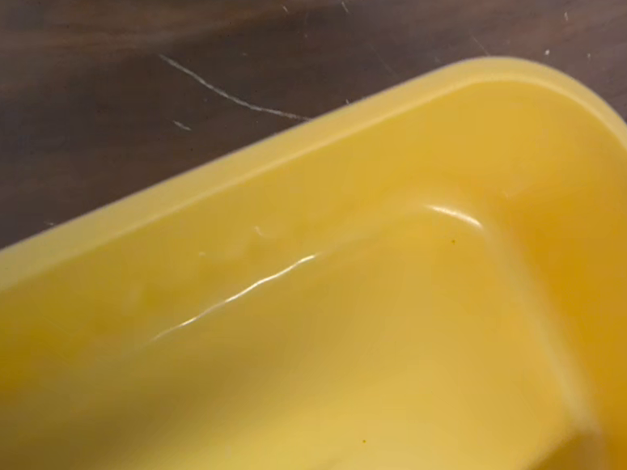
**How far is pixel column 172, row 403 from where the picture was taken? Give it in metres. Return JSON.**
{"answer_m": 0.162}

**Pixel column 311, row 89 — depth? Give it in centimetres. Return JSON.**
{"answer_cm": 19.6}

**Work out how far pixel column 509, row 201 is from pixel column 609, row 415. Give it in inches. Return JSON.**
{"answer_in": 3.3}

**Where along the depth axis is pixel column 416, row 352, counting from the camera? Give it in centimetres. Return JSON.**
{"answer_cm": 18.1}

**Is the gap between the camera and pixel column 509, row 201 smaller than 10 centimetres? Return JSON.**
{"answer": false}

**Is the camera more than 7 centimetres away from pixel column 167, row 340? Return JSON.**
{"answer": true}

